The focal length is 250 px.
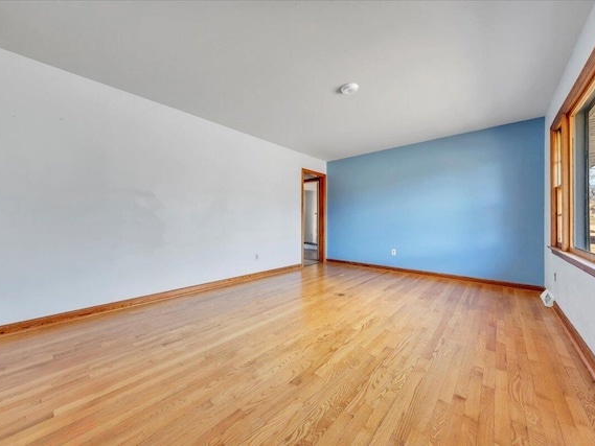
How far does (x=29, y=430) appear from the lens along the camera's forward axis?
1048 mm

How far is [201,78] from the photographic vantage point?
2.33m

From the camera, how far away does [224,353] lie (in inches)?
68.2

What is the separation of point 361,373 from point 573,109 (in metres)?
2.90

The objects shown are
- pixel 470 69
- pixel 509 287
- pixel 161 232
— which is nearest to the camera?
pixel 470 69

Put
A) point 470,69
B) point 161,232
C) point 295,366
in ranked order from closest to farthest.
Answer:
point 295,366 → point 470,69 → point 161,232

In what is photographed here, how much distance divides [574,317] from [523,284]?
1630 mm

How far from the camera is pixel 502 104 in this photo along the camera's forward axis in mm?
2983

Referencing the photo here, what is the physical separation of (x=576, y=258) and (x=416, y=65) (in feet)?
6.59

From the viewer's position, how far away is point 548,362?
5.60 feet

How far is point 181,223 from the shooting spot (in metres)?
3.06

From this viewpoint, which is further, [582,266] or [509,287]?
[509,287]

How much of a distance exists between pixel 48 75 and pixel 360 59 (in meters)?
2.68

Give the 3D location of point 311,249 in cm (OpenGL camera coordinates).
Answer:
(36, -76, -738)

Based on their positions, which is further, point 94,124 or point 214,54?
point 94,124

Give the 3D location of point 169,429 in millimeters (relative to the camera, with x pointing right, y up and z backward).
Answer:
(-564, -909, -1089)

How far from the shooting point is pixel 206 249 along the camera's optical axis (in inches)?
131

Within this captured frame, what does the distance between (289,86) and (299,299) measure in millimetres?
2272

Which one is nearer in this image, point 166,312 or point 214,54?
point 214,54

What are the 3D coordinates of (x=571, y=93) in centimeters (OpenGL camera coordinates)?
(222, 105, -219)

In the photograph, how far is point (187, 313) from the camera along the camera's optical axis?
2449mm

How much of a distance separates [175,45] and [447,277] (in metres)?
4.48

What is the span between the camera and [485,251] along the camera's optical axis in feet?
12.4
